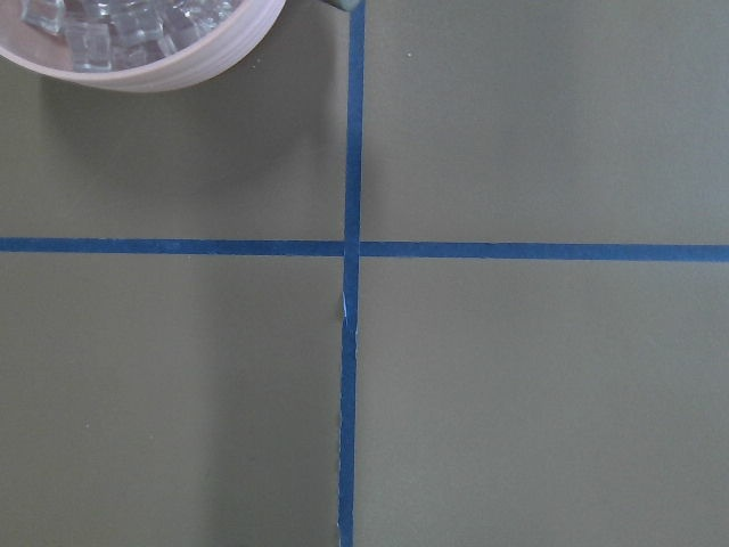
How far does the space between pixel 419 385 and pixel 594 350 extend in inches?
4.38

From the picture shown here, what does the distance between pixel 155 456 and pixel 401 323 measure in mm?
189

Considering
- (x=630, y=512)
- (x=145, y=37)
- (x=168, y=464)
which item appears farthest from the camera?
(x=168, y=464)

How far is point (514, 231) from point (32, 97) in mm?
342

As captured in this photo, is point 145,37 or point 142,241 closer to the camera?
point 145,37

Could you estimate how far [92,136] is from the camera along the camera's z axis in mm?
361

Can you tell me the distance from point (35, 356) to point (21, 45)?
0.201 meters

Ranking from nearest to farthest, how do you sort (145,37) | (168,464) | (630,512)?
1. (145,37)
2. (630,512)
3. (168,464)

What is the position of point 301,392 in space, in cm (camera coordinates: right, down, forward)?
(-4.2, 7.9, 34.6)

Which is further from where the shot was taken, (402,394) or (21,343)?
(21,343)

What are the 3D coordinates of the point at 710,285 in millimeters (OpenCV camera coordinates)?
(213, 8, 325)

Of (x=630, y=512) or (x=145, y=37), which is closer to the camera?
(x=145, y=37)

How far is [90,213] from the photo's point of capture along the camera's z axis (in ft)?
1.182

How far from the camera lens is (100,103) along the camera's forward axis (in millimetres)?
361

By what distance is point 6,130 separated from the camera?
14.44 inches

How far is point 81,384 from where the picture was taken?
36.0cm

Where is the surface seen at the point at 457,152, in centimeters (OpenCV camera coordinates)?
(5.9, -7.7, 33.8)

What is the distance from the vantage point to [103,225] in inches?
14.15

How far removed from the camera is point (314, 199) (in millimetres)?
346

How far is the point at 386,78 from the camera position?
343 mm

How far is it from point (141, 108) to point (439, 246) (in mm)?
222

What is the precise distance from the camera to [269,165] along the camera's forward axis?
1.146ft

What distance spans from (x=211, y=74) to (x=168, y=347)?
17.8 cm
